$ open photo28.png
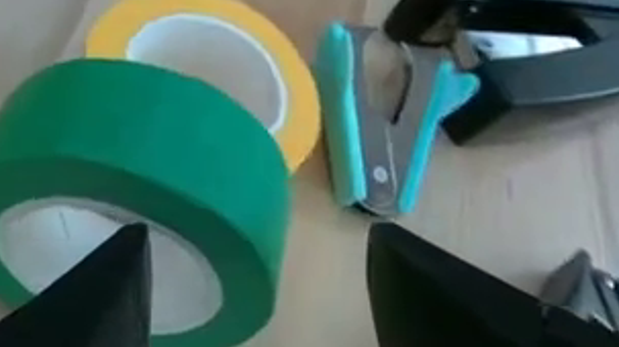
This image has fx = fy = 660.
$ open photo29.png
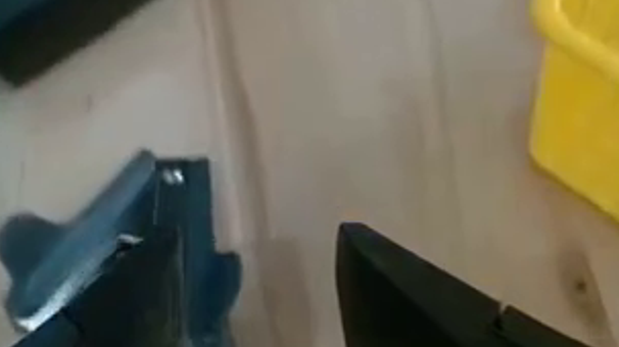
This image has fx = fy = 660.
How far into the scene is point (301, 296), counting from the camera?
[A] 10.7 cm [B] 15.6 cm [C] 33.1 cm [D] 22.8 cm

[B] 15.6 cm

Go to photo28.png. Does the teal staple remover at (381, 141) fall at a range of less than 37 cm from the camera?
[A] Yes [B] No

[A] Yes

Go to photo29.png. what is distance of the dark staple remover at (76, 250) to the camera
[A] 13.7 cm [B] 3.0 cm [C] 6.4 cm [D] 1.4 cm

[A] 13.7 cm

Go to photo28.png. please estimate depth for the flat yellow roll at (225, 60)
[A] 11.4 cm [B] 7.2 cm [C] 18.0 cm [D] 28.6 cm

[C] 18.0 cm

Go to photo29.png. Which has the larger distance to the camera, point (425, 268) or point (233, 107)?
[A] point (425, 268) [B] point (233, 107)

[B] point (233, 107)

